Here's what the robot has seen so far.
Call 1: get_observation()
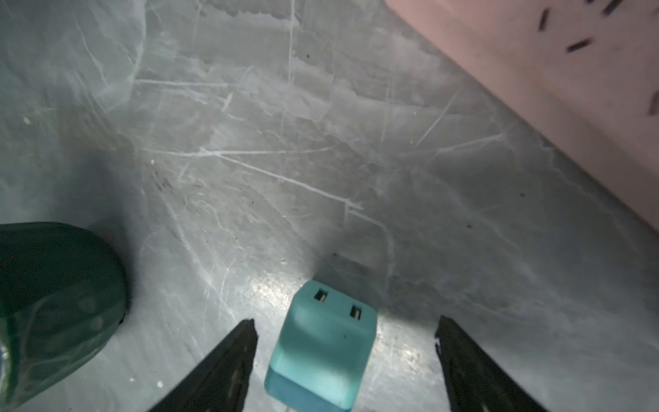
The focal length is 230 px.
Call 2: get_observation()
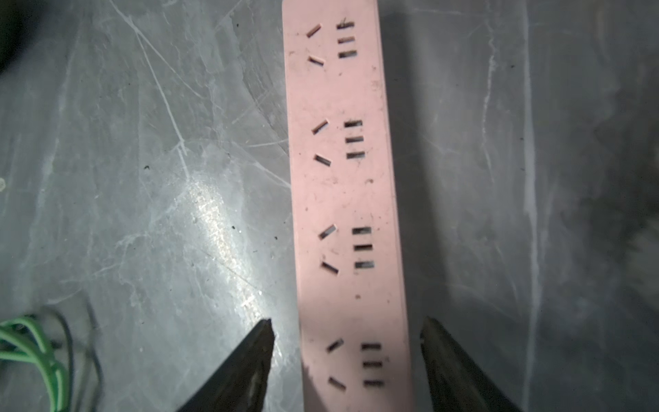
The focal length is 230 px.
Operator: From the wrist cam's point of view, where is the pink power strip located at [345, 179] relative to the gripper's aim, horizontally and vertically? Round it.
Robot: Right: 0 centimetres; up: 5 centimetres
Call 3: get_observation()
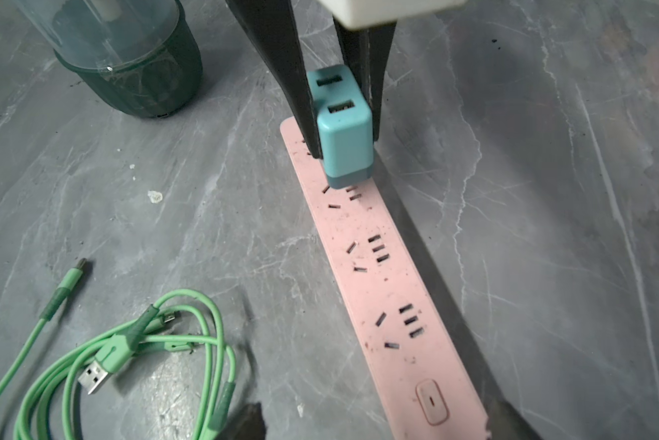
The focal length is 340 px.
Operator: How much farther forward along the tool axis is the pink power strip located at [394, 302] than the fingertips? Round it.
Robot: 8 centimetres
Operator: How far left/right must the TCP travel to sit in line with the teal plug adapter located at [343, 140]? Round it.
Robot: Left: 1 centimetre
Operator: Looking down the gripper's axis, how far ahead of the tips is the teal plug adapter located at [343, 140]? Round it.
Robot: 9 centimetres
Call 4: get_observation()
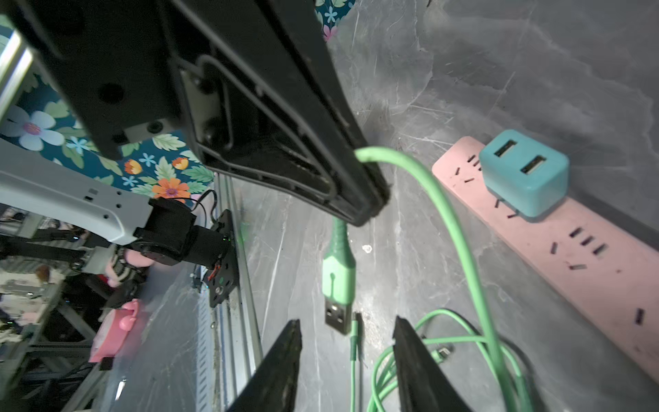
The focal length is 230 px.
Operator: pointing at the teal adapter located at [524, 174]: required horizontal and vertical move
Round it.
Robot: Right: 10 centimetres; up: 4 centimetres
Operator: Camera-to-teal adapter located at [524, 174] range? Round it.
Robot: 13 centimetres
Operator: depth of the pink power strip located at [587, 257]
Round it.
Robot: 13 centimetres
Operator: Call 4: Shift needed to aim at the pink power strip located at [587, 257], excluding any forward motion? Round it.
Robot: Right: 14 centimetres; up: 0 centimetres
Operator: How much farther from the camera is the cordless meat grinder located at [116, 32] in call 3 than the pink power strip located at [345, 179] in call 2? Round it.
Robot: 13 centimetres
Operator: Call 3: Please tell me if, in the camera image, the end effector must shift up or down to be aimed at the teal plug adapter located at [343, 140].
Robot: Up
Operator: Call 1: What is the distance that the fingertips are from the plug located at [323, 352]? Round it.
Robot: 1 centimetre
